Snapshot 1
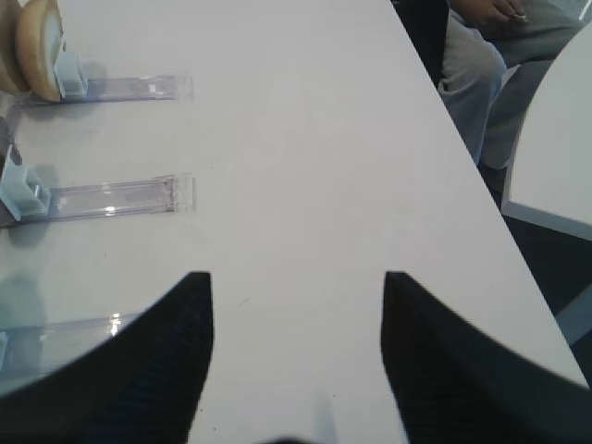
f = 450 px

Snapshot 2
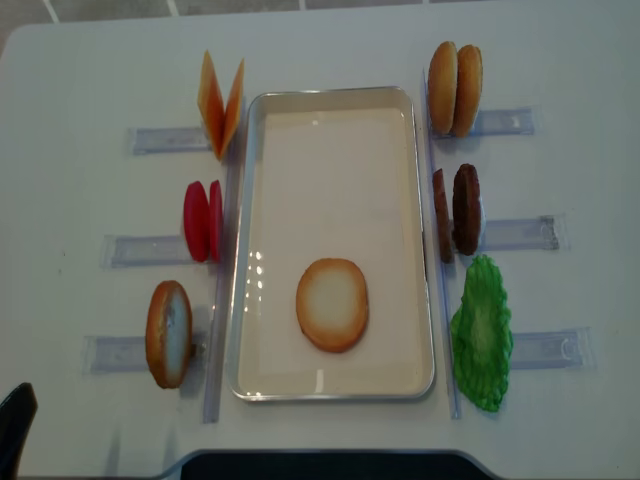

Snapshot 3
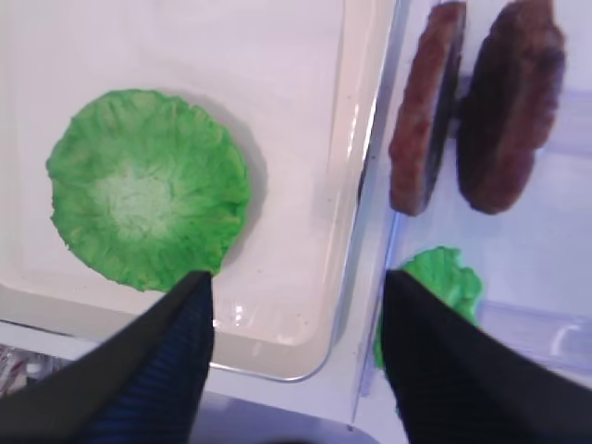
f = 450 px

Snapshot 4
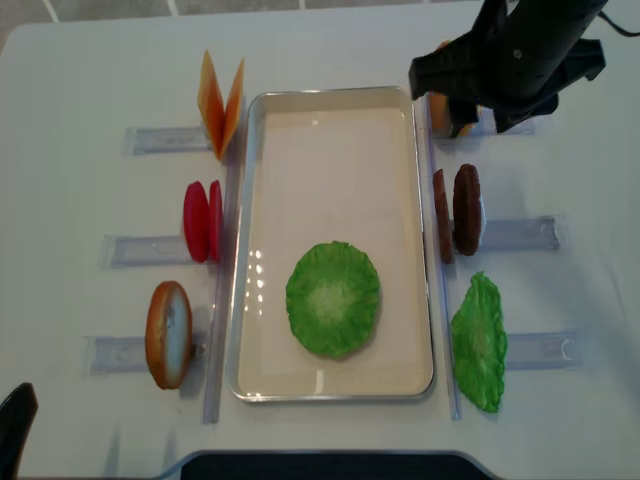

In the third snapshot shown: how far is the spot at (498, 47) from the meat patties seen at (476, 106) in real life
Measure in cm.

They're about 2.7 cm apart.

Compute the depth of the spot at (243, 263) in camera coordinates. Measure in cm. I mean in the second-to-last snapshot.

About 28.6 cm from the camera.

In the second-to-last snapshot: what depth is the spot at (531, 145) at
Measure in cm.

16.3 cm, roughly.

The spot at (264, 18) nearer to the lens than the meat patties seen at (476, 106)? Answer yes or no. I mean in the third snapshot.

No

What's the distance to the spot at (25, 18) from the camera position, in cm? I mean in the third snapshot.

27.0 cm.

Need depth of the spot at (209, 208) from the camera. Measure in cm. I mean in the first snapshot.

I'd estimate 38.9 cm.

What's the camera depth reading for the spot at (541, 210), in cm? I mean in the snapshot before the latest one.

Roughly 25.8 cm from the viewpoint.

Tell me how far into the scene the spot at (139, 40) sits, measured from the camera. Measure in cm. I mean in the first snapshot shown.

It's 53.1 cm away.

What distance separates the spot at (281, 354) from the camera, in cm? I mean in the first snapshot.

Its depth is about 31.6 cm.

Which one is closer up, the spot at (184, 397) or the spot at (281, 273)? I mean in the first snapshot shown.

The spot at (184, 397) is in front.

